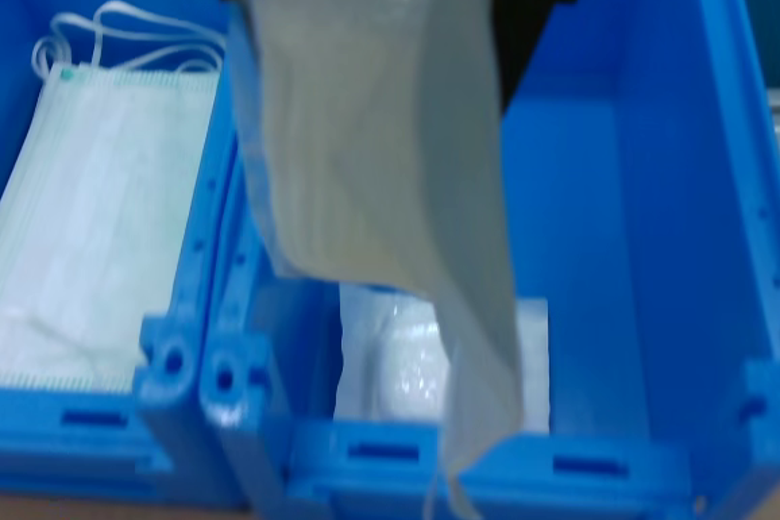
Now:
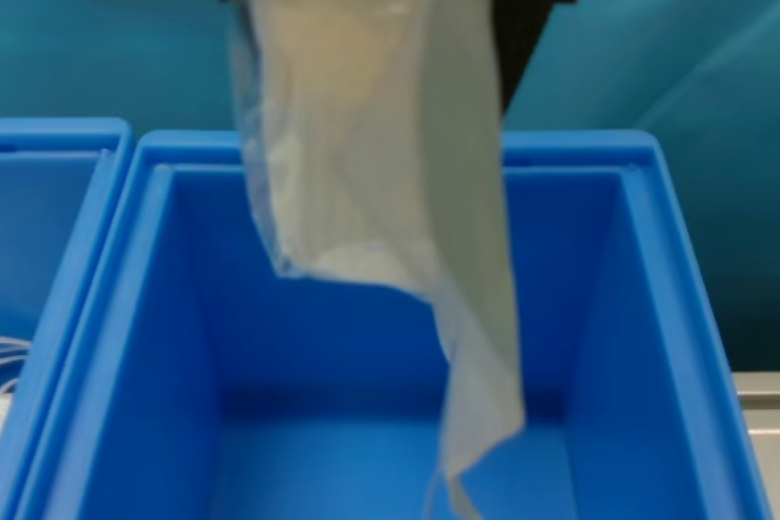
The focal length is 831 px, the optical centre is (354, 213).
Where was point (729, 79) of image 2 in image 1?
out of view
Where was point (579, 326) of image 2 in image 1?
[633, 5]
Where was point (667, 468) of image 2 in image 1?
[687, 48]
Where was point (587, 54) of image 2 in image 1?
out of view
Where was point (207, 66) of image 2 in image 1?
out of view
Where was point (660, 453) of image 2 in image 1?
[684, 42]
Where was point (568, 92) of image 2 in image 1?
out of view
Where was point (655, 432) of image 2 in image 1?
[681, 33]
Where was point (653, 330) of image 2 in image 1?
out of view
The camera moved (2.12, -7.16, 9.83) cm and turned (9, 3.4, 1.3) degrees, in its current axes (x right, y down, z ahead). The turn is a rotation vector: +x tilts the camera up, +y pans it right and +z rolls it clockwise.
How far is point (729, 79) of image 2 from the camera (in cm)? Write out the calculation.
Same point in image 1: out of view, so can't triangulate
Estimated depth ≈ 39.0 cm
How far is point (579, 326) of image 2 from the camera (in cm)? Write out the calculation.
Same point in image 1: (633, 5)
Lens distortion: small
Without the rotation = (633, 5) rotated by (-9, -3.4, -1.3) degrees = (569, 137)
Parallax in y = 137 - 326 = -189 px
Pixels from centre = 137 - 213 = -76 px
Depth = (focal length * move down - pixels from centre * move ahead) / parallax = (831 * (-7.16) - (-76) * 9.83) / (-189) = (-5949.96 - (-747.08)) / (-189) = -5202.88 / (-189) = 27.5 cm
